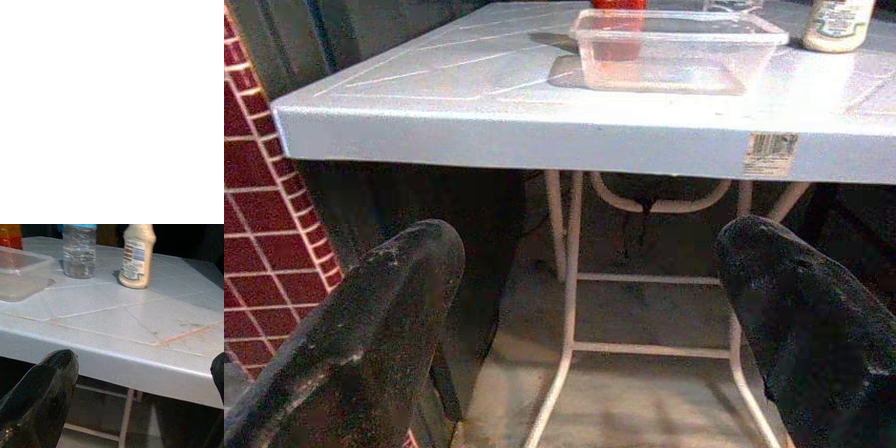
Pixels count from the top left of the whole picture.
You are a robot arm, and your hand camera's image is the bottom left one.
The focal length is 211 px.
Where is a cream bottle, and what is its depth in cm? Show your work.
Position in the image: (137, 255)
Edges: (123, 253), (151, 257)
Size in pixels = √((151 - 123)² + (257 - 253)²) = 28 px
Real size ≈ 5.2 cm
Distance from the camera = focal length · real size / size in pixels = 211 · 5.2 / 28 = 39.2 cm
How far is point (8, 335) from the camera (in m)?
0.235
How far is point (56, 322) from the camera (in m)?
0.253
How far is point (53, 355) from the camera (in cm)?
8.7
